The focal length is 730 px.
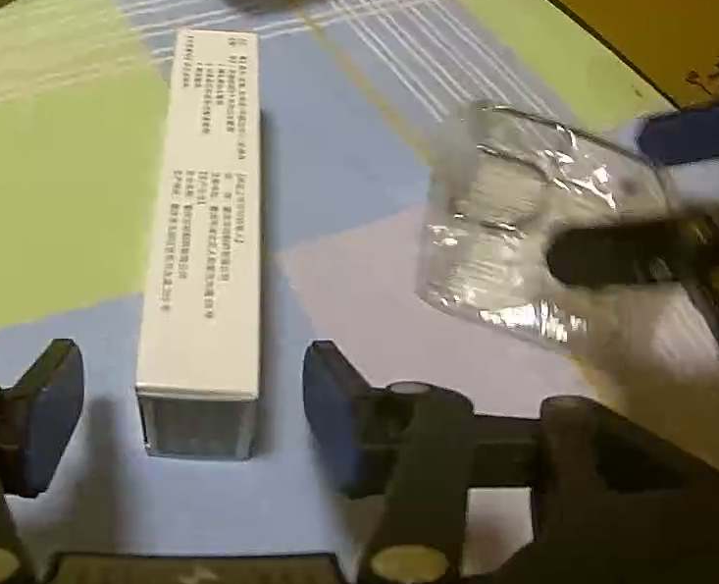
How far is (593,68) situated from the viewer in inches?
12.00

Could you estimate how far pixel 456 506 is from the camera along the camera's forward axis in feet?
0.26

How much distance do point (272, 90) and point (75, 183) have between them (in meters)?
0.08

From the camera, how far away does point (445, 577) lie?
2.63 inches

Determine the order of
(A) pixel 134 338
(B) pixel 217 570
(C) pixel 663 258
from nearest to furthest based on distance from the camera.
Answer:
1. (B) pixel 217 570
2. (C) pixel 663 258
3. (A) pixel 134 338

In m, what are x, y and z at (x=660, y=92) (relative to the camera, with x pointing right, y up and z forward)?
(0.141, 0.083, 0.306)

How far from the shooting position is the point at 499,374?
21.3 centimetres

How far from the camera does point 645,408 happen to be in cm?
21.5

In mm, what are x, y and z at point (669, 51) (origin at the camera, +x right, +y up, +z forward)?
(140, 97, 288)

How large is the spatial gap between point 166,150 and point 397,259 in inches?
3.19

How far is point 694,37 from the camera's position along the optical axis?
272 mm

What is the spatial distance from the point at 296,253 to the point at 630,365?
11.2 cm

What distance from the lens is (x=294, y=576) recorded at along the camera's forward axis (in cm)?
6.6

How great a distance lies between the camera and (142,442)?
180mm

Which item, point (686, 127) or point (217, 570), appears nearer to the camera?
point (217, 570)

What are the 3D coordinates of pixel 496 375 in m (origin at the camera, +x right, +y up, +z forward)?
(0.041, -0.025, 0.213)

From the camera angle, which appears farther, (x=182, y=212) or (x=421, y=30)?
(x=421, y=30)

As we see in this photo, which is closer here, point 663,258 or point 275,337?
point 663,258

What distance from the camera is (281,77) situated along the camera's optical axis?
265 millimetres

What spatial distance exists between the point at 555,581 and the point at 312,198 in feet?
0.60

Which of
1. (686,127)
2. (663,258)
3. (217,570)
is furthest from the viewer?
(686,127)

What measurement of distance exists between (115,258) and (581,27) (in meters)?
0.24

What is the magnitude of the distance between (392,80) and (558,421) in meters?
0.20
